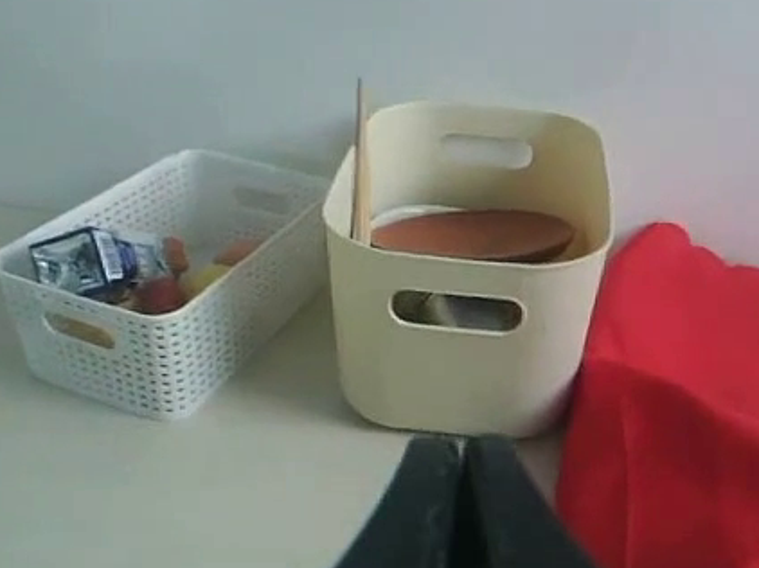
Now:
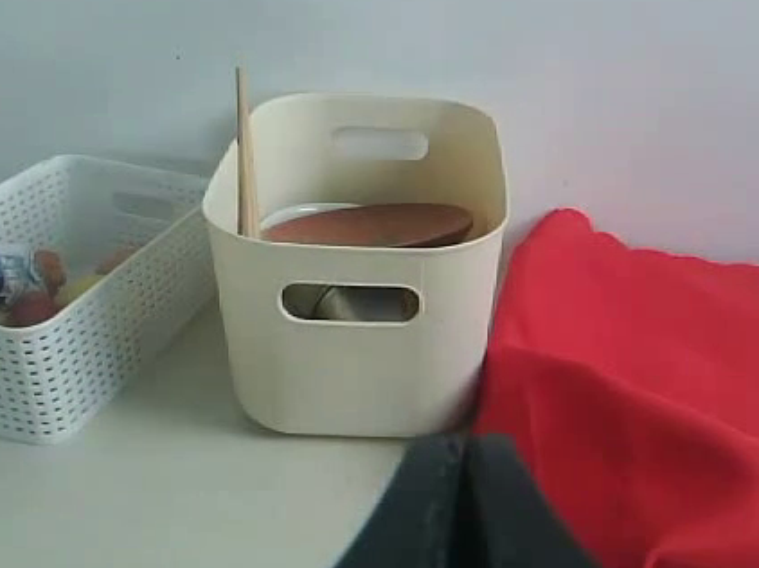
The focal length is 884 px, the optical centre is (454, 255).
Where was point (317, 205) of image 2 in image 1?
[424, 208]
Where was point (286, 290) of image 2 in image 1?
[397, 295]
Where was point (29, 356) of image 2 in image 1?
[160, 341]
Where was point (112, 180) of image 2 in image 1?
[233, 175]
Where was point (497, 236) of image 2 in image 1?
[601, 255]
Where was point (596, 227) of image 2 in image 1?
[695, 241]
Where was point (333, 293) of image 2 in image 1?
[439, 301]
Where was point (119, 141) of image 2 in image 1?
[241, 138]
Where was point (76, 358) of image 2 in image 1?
[200, 344]
